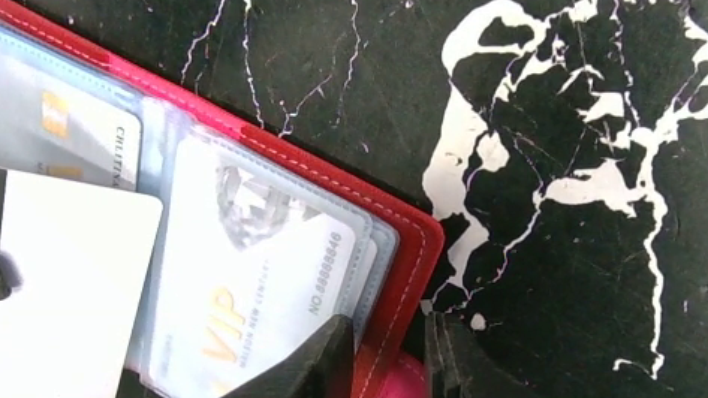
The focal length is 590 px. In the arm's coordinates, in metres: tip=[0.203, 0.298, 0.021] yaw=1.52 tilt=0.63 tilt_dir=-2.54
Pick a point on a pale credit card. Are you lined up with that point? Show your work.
Pale credit card: at (258, 261)
Where the gripper would land if lowered vertically: (388, 324)
Offset right in the image ≈ -0.036 m
Offset up in the image ≈ 0.012 m
Image right, in the arm's axes = (cos(yaw), sin(yaw)) = (cos(1.52), sin(1.52)) = (0.051, 0.999)
Image up, in the arm's axes = (-sin(yaw), cos(yaw)) = (-0.999, 0.051)
Move = offset right × image right + offset up × image up = -0.036 × (0.051, 0.999) + 0.012 × (-0.999, 0.051) = (-0.014, -0.035) m
Goal = tip + move = (0.203, 0.298) + (-0.014, -0.035) = (0.189, 0.263) m
Distance to move = √((-0.014)² + (-0.035)²) = 0.038 m
Lined up (within 0.02 m)? 0.038 ≥ 0.02, so no
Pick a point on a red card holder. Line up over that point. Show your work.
Red card holder: at (421, 234)
Where the gripper would land if lowered vertically: (388, 324)
Offset right in the image ≈ 0.008 m
Offset up in the image ≈ 0.025 m
Image right, in the arm's axes = (cos(yaw), sin(yaw)) = (cos(1.52), sin(1.52)) = (0.051, 0.999)
Image up, in the arm's axes = (-sin(yaw), cos(yaw)) = (-0.999, 0.051)
Move = offset right × image right + offset up × image up = 0.008 × (0.051, 0.999) + 0.025 × (-0.999, 0.051) = (-0.025, 0.009) m
Goal = tip + move = (0.203, 0.298) + (-0.025, 0.009) = (0.178, 0.307) m
Distance to move = √((-0.025)² + 0.009²) = 0.027 m
Lined up to begin with (within 0.02 m)? 0.027 ≥ 0.02, so no
